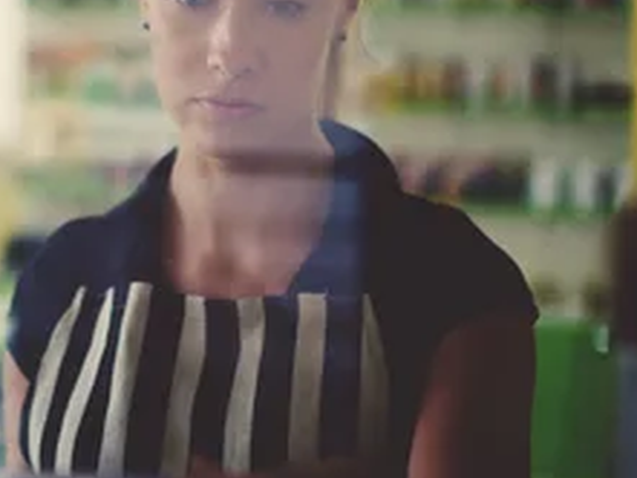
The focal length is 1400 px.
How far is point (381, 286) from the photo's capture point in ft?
3.49

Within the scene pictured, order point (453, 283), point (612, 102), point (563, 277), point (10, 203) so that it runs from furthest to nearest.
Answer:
point (612, 102) > point (563, 277) > point (10, 203) > point (453, 283)

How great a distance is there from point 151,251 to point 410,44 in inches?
111

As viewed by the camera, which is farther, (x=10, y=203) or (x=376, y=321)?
(x=10, y=203)

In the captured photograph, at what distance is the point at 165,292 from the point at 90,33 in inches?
18.8

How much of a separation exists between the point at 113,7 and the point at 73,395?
0.32 m

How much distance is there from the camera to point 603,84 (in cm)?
352

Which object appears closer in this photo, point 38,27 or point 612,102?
point 38,27

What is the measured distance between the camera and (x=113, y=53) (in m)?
1.30

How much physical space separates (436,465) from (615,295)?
17.9 inches

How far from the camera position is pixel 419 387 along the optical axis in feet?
3.46

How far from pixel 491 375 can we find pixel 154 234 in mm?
278

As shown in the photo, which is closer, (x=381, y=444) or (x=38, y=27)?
(x=381, y=444)

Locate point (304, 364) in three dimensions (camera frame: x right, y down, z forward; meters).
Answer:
(-0.01, 0.09, 1.06)

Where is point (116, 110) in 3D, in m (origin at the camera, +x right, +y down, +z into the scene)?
(-0.18, -0.12, 1.27)

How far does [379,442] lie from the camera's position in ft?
3.51

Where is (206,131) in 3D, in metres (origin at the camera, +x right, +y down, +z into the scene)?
(-0.08, -0.08, 1.06)

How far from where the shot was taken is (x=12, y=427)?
1.13 m

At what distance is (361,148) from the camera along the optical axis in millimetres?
1080

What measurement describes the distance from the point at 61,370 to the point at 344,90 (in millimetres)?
314

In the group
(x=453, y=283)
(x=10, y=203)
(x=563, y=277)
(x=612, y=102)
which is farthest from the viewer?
(x=612, y=102)

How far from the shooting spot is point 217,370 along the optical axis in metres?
1.06

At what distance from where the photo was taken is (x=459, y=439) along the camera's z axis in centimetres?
104
